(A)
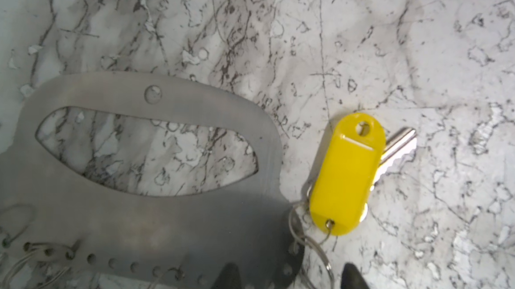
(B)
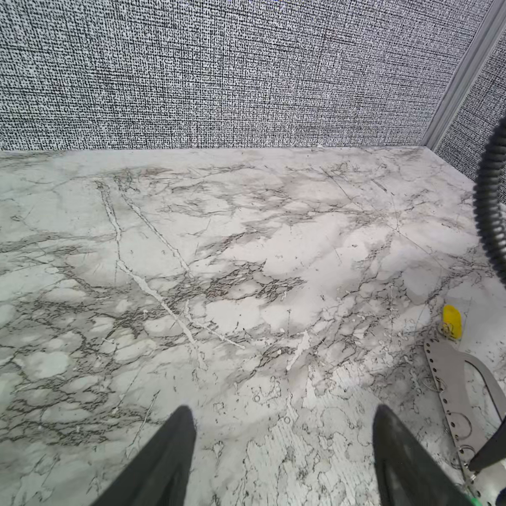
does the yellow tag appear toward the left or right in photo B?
right

